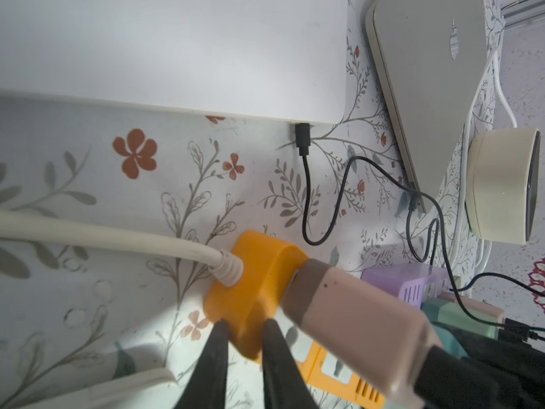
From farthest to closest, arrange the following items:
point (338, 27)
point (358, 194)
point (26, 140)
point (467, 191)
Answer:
point (467, 191), point (358, 194), point (338, 27), point (26, 140)

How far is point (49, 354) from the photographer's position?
6.7 cm

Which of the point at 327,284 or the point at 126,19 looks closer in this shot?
the point at 126,19

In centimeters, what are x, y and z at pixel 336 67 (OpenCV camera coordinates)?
(3.4, -7.0, 12.8)

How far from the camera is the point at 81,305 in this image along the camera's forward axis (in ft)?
0.235

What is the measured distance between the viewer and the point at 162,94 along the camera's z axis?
71 millimetres

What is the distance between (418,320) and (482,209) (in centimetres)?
43.2

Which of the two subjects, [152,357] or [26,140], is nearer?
[26,140]

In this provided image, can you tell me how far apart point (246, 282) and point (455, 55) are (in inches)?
12.77

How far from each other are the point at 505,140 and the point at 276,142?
436mm

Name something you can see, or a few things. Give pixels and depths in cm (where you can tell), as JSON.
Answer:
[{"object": "pink charger", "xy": [346, 319]}, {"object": "orange strip", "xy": [258, 283], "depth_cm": 8.8}]

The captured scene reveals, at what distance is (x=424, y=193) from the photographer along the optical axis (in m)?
0.239

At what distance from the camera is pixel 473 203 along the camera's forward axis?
35.7 cm

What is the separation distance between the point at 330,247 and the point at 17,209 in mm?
147

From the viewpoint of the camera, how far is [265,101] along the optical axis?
0.097 meters

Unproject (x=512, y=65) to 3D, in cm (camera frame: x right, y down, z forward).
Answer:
(47.9, -26.2, 50.7)

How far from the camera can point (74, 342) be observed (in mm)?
71

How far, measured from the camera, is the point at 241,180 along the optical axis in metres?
0.105
